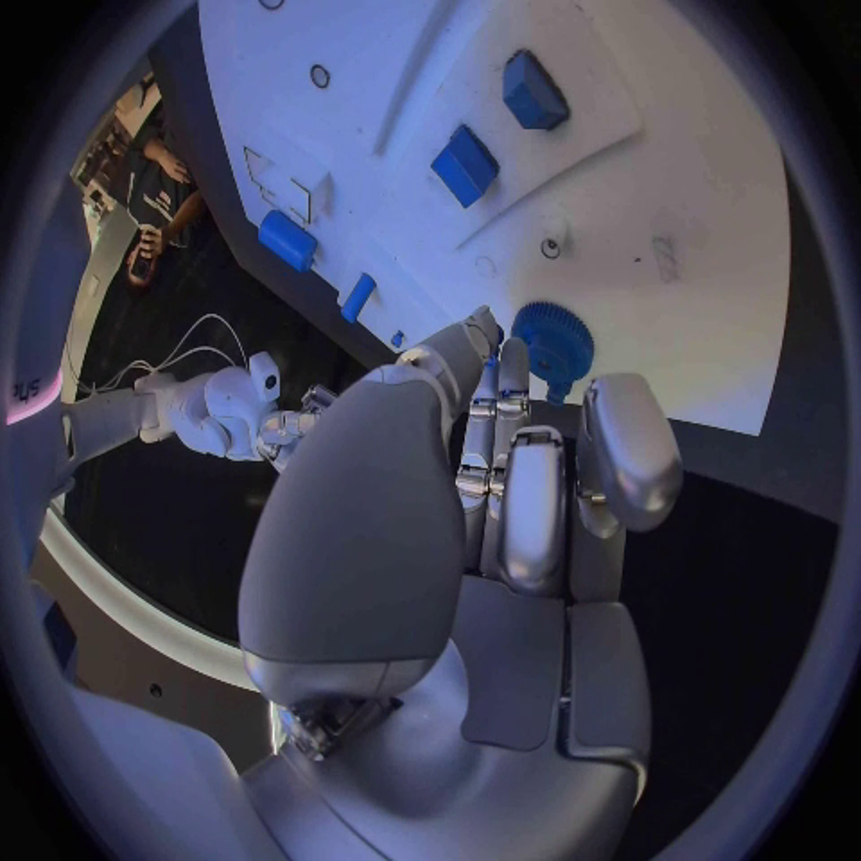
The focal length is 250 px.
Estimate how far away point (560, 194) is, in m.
0.08
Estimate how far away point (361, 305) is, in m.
0.21
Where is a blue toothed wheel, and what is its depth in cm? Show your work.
Position in the image: (546, 343)
Edges: (530, 304), (577, 378)
Size in pixels = √((577 - 530)² + (378 - 304)²) = 88 px
Real size ≈ 5.3 cm
Distance = focal length · real size / size in pixels = 250 · 5.3 / 88 = 15.1 cm
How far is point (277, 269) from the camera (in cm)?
40.0
